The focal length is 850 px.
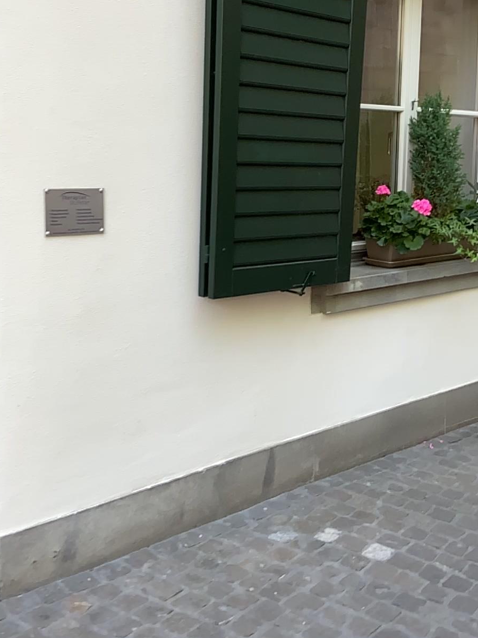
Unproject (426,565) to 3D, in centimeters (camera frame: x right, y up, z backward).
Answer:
(65, -86, -300)

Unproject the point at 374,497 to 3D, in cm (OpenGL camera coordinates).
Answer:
(56, -73, -353)

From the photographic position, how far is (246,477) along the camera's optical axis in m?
3.45

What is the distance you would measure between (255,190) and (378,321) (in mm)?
1095

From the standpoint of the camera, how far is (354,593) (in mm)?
2811

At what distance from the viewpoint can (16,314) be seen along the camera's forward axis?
2.64 meters

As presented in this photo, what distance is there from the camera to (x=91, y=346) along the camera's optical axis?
9.35 ft

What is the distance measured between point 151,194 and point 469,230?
1.83 m

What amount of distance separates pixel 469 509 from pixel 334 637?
1.10 meters

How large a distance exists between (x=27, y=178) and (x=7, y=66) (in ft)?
1.09

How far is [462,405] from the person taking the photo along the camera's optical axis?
14.5ft

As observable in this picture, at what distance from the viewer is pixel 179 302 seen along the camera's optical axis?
3091mm

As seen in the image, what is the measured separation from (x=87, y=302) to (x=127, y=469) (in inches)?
24.8

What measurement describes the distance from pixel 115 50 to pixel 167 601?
175 centimetres

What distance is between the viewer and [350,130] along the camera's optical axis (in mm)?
3385

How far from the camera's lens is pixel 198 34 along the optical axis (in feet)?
9.53

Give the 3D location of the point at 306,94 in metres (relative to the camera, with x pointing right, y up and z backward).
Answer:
(0.26, 0.85, -3.19)

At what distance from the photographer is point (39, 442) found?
2.77 m
